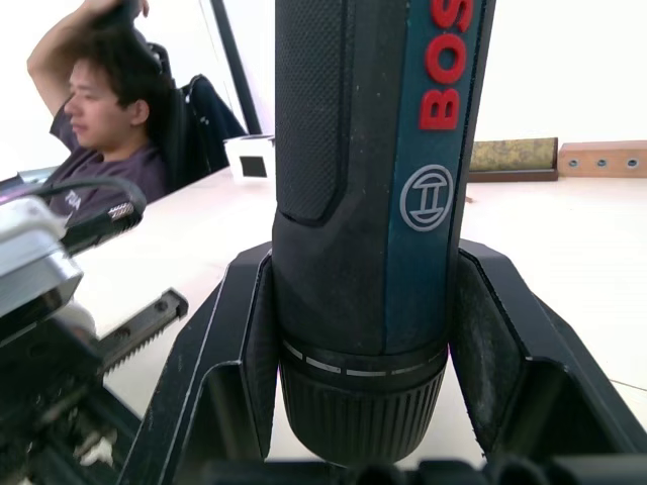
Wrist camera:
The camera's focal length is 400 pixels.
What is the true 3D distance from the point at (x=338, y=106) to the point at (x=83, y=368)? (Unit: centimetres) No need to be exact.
14

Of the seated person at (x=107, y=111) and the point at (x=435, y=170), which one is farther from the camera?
seated person at (x=107, y=111)

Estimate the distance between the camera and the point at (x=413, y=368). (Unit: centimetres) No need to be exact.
7

